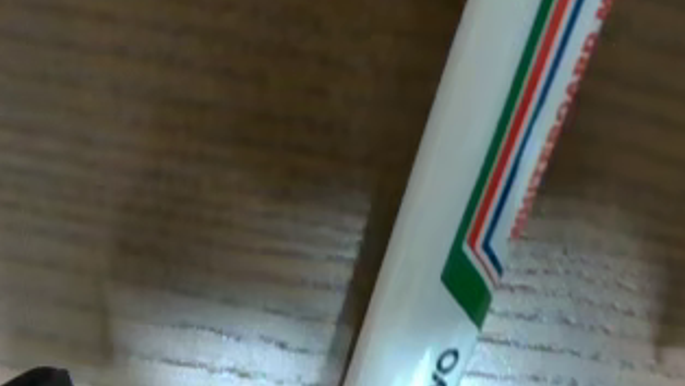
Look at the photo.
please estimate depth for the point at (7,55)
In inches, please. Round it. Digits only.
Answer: 4
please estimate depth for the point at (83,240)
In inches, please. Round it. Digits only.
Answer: 4
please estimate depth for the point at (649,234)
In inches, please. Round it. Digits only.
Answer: 4
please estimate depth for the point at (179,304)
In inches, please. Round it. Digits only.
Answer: 4
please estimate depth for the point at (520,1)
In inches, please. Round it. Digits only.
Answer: 3
